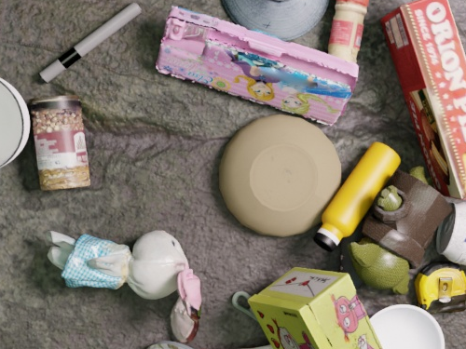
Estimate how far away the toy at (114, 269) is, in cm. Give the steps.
Endpoints: (48, 232), (201, 308)
True size ≈ 20.0 cm
Apparent size = √((201 − 48)² + (308 − 232)²) = 171 px
Focal length ≈ 860 px
Distance from the camera = focal length × true size / apparent size = 860 × 20.0 / 171 = 100.6 cm
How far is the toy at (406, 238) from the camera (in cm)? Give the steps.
Endpoints: (422, 167), (361, 281)
True size ≈ 15.5 cm
Apparent size = √((422 − 361)² + (281 − 167)²) = 129 px
Distance from the camera = focal length × true size / apparent size = 860 × 15.5 / 129 = 103.3 cm
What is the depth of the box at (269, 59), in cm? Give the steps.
Endpoints: (163, 36), (351, 95)
True size ≈ 23.2 cm
Apparent size = √((351 − 163)² + (95 − 36)²) = 197 px
Distance from the camera = focal length × true size / apparent size = 860 × 23.2 / 197 = 101.3 cm
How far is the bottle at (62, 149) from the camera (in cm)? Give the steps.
Endpoints: (53, 96), (67, 189)
True size ≈ 10.8 cm
Apparent size = √((67 − 53)² + (189 − 96)²) = 94 px
Distance from the camera = focal length × true size / apparent size = 860 × 10.8 / 94 = 98.8 cm
